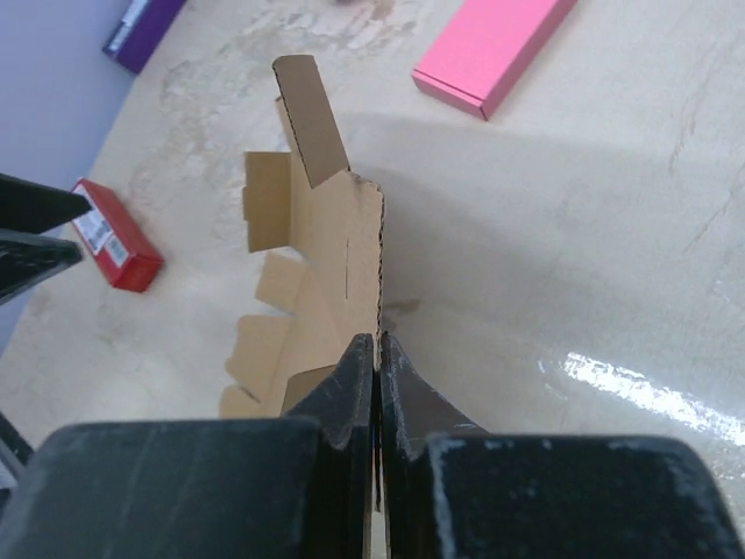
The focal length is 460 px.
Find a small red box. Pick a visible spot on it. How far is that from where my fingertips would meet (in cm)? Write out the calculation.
Where the fingertips would meet: pixel (377, 341), depth ≈ 14.9 cm
Small red box: pixel (128, 259), depth ≈ 50.1 cm
Forward = object depth - fingertip depth = 50.1 - 14.9 = 35.2 cm
Right of the fingertips ≈ -27.8 cm
Down from the fingertips ≈ -4.8 cm
Distance = √(forward² + right² + down²) = √(35.2² + (-27.8)² + (-4.8)²) = 45.1 cm
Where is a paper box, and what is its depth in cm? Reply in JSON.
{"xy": [487, 46], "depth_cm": 38.1}
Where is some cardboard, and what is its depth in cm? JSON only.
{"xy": [275, 348], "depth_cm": 41.6}
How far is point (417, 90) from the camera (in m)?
0.435
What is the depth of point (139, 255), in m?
0.504
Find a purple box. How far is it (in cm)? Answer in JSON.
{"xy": [146, 22], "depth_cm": 64.7}
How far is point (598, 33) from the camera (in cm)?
36.8
